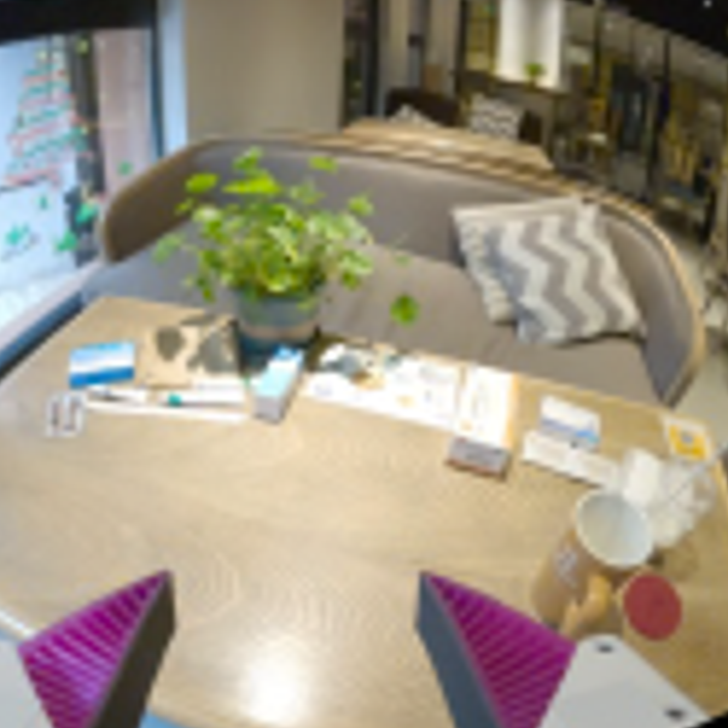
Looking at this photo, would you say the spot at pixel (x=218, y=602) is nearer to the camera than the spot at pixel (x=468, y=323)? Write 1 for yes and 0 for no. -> 1
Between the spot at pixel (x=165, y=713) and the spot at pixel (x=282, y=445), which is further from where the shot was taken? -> spot at pixel (x=282, y=445)
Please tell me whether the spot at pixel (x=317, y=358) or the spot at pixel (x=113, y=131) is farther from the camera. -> spot at pixel (x=113, y=131)
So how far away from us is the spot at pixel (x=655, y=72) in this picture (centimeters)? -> 458.6
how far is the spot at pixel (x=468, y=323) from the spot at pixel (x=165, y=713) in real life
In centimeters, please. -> 119.7
